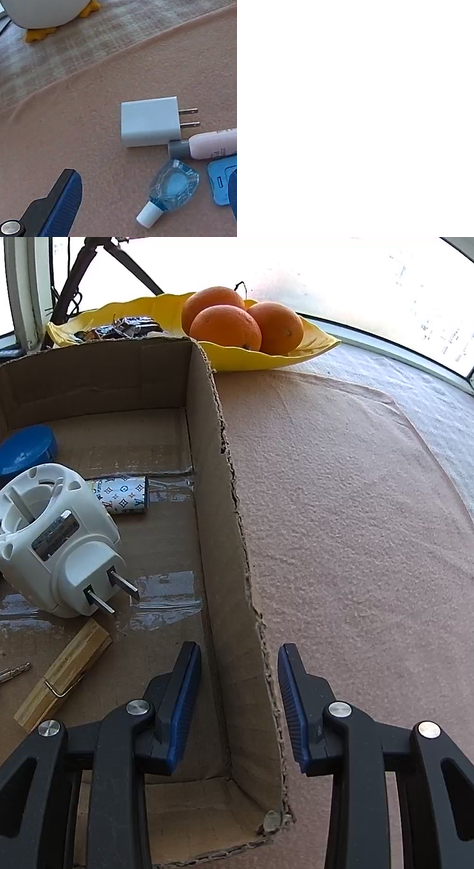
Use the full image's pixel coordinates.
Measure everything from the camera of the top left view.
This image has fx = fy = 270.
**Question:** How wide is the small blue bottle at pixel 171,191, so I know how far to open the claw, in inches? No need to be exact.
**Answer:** 1

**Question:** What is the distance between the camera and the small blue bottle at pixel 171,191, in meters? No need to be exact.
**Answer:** 0.19

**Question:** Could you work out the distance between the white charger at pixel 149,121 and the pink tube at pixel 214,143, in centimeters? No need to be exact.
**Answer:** 5

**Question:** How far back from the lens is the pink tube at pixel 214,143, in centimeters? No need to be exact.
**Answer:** 20

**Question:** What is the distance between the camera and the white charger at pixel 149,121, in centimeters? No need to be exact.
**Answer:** 21

